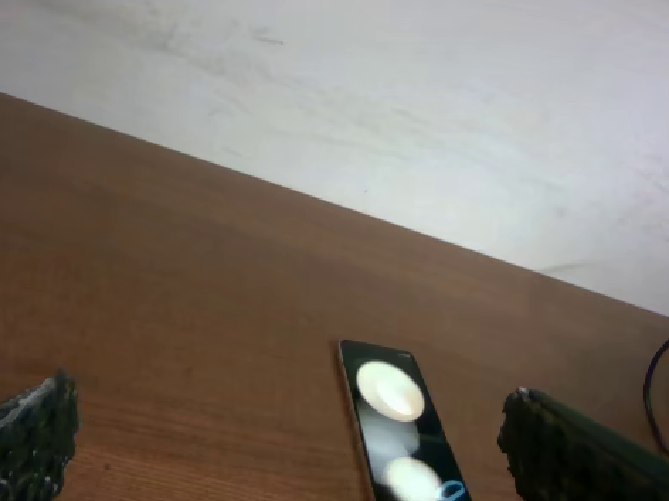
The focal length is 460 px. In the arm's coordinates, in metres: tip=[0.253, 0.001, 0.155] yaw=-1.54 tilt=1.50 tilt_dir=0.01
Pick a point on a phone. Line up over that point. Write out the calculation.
Phone: pixel (414, 470)
Spot straight below the gripper: below the image
Error right in the image ~ 0.136 m
Error up in the image ~ 0.121 m
Image right, in the arm's axes = (cos(yaw), sin(yaw)) = (cos(-1.54), sin(-1.54)) = (0.031, -1.000)
Image up, in the arm's axes = (-sin(yaw), cos(yaw)) = (1.000, 0.031)
Move = error right * image right + error up * image up = 0.136 * (0.031, -1.000) + 0.121 * (1.000, 0.031) = (0.125, -0.132) m
Goal = tip + move = (0.253, 0.001) + (0.125, -0.132) = (0.378, -0.131) m
Length of the move = sqrt(0.125**2 + (-0.132)**2) = 0.182 m
Lined up before the move (within 0.02 m)? 0.182 >= 0.02, so no
